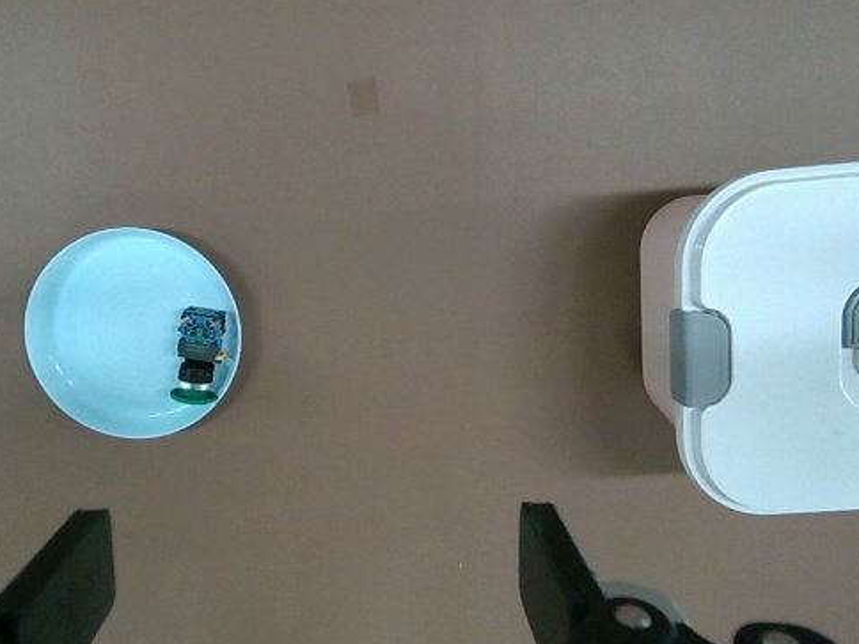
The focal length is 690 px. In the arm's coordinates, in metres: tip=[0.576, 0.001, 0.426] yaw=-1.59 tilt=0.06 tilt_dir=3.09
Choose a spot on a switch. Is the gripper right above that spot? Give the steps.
Switch: at (201, 350)
Where the gripper would land: (353, 256)
Error right in the picture ≈ -0.129 m
Error up in the picture ≈ -0.073 m
Picture right, in the arm's axes = (cos(yaw), sin(yaw)) = (cos(-1.59), sin(-1.59)) = (-0.019, -1.000)
Picture up, in the arm's axes = (-sin(yaw), cos(yaw)) = (1.000, -0.019)
Move = error right × picture right + error up × picture up = -0.129 × (-0.019, -1.000) + (-0.073) × (1.000, -0.019) = (-0.071, 0.130) m
Target = tip + move = (0.576, 0.001) + (-0.071, 0.130) = (0.505, 0.131) m
Distance to move = √((-0.071)² + 0.130²) = 0.148 m
Lined up (within 0.02 m)? 0.148 ≥ 0.02, so no
